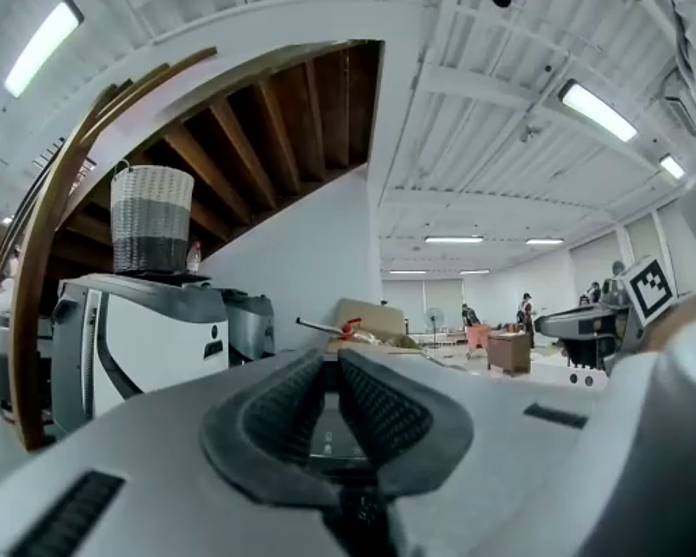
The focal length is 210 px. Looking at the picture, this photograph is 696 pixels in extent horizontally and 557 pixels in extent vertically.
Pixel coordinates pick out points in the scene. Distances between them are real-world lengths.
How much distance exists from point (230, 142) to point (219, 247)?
1.11 metres

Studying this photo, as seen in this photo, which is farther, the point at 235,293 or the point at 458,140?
the point at 458,140

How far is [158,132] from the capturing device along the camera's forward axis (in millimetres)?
615

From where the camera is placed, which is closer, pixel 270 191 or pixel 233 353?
pixel 233 353

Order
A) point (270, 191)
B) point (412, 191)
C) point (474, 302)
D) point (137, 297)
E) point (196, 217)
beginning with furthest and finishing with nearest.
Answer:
1. point (474, 302)
2. point (412, 191)
3. point (270, 191)
4. point (196, 217)
5. point (137, 297)

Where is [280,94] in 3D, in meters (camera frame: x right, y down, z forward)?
(-0.388, -1.094, 0.941)

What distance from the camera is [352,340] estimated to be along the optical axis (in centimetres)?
118.8

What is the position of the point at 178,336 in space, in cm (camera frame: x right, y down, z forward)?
(-52.3, 19.9, 54.6)

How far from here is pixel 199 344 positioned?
0.63m

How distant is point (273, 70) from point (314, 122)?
0.53 meters

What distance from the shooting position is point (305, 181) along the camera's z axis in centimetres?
190.5

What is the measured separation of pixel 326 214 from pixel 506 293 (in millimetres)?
6178

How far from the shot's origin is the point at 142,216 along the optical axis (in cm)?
57.3

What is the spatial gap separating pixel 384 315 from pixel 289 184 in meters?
1.44

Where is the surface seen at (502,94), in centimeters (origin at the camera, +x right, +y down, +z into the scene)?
(116.0, -127.2, 100.9)

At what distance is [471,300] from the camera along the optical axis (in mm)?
5592

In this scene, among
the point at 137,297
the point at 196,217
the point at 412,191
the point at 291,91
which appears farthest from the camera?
the point at 412,191

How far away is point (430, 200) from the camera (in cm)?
288.0

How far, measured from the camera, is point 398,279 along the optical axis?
215.06 inches

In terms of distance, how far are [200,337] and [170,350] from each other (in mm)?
126

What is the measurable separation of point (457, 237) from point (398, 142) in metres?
3.09

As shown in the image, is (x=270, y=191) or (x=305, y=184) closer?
(x=270, y=191)

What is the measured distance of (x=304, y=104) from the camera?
3.410 ft
